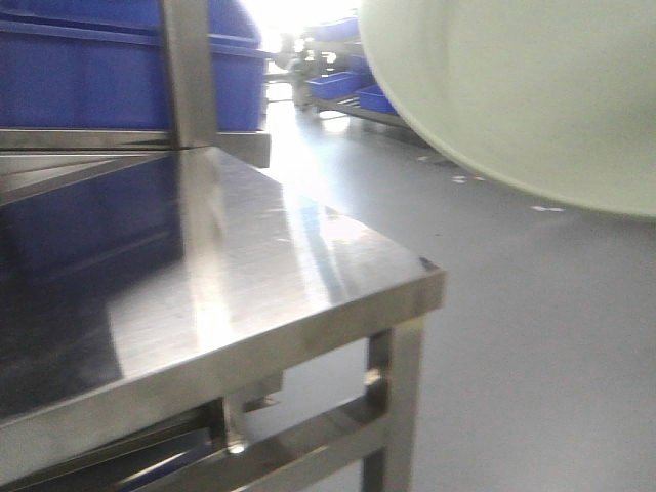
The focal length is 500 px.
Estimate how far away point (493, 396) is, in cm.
140.3
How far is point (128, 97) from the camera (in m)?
0.832
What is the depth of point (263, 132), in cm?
96.3
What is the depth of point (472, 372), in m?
1.499
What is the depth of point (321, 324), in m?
0.357
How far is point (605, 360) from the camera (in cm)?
148.9
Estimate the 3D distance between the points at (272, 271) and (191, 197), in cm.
51.5
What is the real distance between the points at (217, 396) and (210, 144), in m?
0.592
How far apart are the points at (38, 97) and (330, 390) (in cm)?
102.2
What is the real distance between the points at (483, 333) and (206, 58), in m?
1.263
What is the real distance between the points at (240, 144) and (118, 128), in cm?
20.8
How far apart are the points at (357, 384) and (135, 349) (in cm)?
119.8
